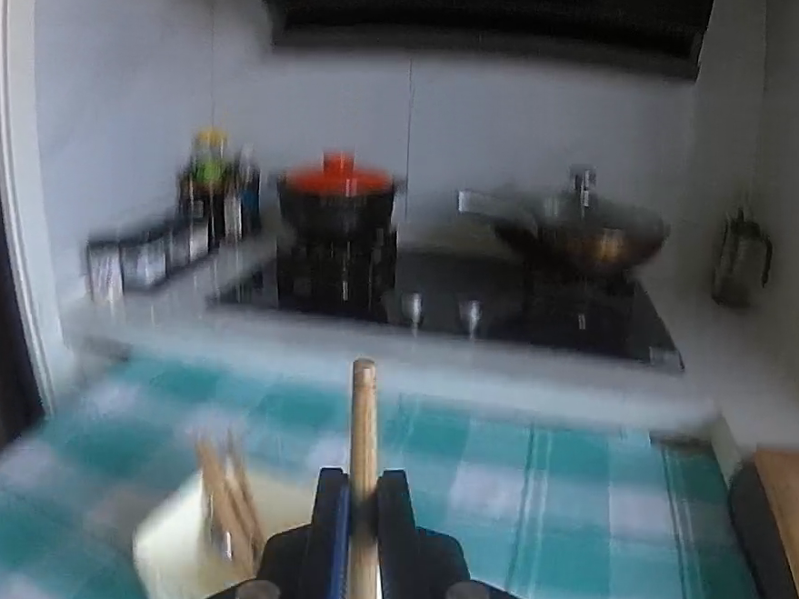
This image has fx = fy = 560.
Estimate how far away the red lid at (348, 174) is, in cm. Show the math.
Real size ≈ 17.8 cm
Edges: (292, 170), (392, 178)
Apparent size = √((392 − 292)² + (178 − 170)²) = 100 px
Depth = focal length × real size ÷ apparent size = 560 × 17.8 ÷ 100 = 99.7 cm
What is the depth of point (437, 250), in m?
1.187
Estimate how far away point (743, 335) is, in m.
0.817
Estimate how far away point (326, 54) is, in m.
1.130
